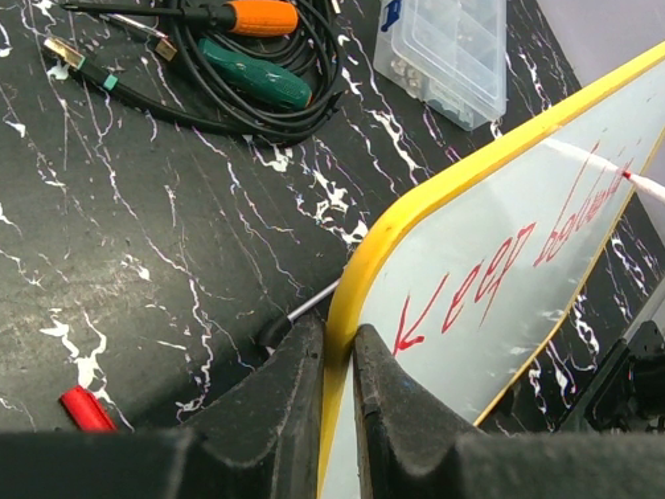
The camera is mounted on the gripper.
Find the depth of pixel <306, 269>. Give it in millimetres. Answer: 406
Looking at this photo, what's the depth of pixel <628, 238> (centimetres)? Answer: 71.7
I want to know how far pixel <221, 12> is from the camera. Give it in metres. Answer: 0.397
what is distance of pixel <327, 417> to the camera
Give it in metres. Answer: 0.142
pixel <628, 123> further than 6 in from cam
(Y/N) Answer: Y.
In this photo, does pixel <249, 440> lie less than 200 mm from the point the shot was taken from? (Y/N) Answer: Y.
